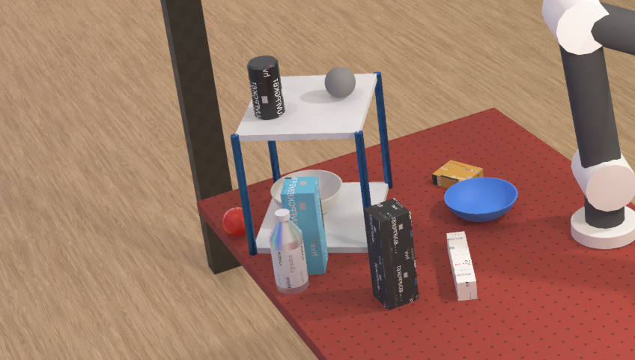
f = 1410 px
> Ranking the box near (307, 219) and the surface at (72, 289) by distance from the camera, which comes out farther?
The surface at (72, 289)
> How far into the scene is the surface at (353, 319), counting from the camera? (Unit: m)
2.80 m
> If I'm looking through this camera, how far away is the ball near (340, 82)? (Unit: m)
2.98 m
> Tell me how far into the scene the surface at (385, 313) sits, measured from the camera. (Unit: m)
2.80 m
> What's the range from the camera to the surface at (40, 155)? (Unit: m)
5.55 m
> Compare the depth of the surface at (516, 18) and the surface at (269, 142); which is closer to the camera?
The surface at (269, 142)
